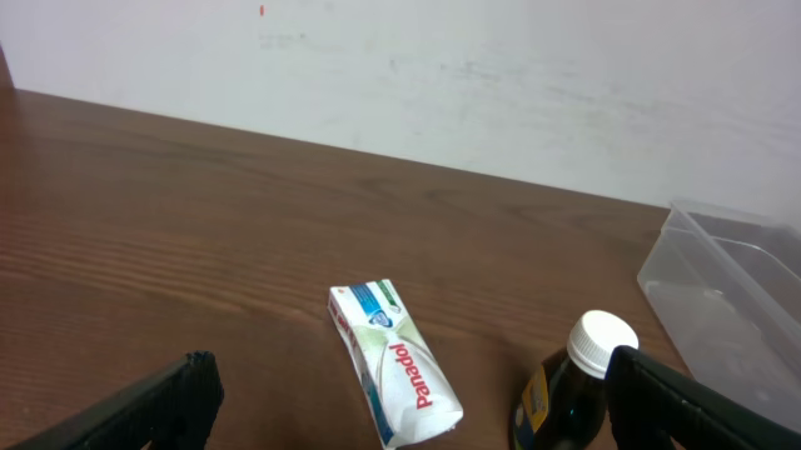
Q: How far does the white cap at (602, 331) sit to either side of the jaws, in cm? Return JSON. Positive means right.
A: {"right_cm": 10.2}
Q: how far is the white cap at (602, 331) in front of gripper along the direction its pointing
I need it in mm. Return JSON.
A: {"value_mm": 92}
